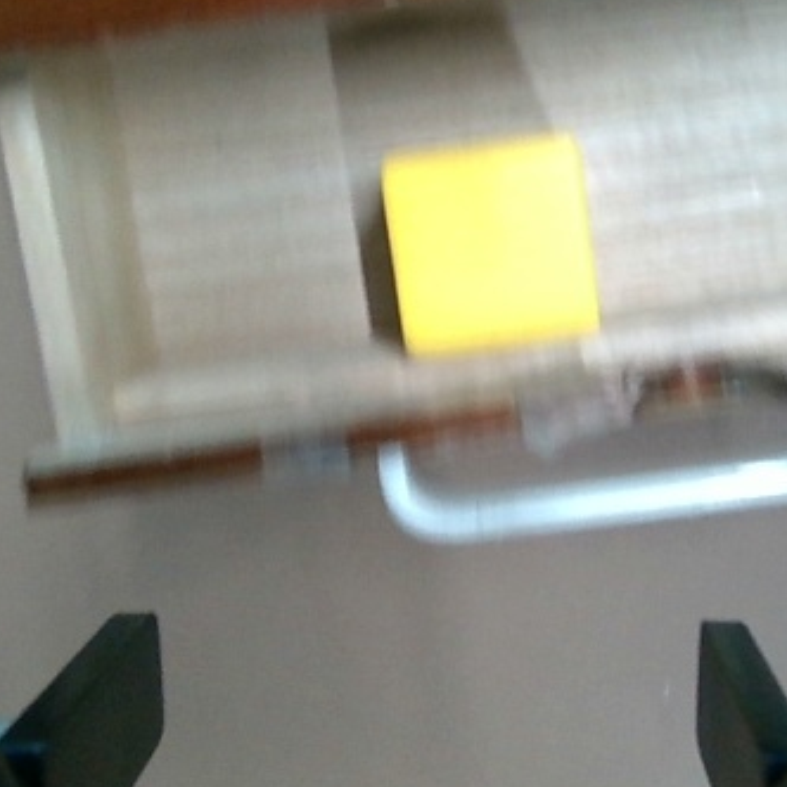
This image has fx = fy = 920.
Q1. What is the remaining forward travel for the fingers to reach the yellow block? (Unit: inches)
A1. 2.8

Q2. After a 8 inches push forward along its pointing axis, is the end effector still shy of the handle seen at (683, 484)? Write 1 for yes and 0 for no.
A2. 0

